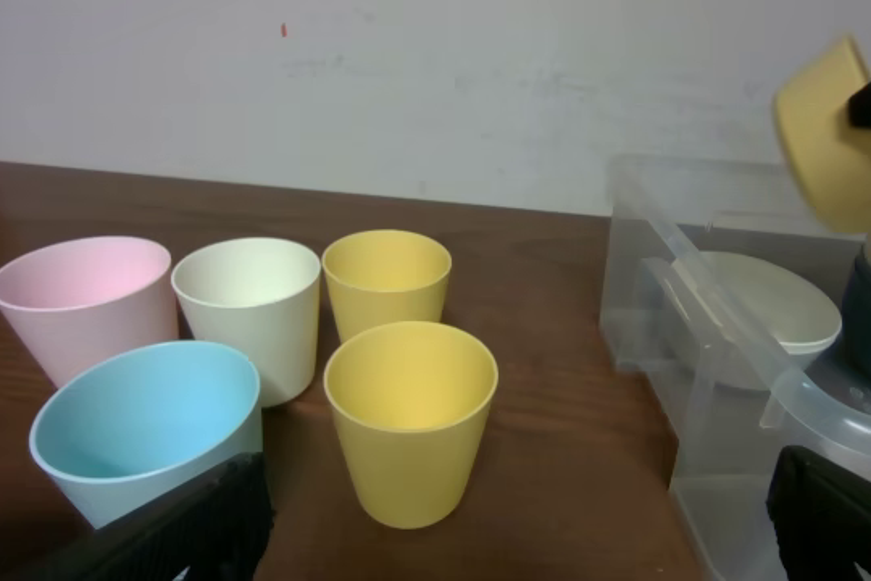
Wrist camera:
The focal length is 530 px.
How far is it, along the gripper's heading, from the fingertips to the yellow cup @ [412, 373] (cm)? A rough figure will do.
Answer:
roughly 16 cm
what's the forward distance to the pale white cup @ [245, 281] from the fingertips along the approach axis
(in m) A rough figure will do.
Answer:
roughly 0.22 m
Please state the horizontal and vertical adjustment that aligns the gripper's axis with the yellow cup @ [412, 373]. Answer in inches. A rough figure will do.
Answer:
left by 2 in, then down by 3 in
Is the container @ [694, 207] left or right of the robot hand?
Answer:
right
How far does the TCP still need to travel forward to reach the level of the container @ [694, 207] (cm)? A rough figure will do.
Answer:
roughly 31 cm
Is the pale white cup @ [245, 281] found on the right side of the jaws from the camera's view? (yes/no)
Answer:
no
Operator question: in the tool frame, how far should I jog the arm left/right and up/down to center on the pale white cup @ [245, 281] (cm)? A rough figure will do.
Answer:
left by 16 cm, then down by 7 cm
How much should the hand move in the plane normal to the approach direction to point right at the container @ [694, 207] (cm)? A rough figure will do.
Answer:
right by 14 cm, then down by 4 cm
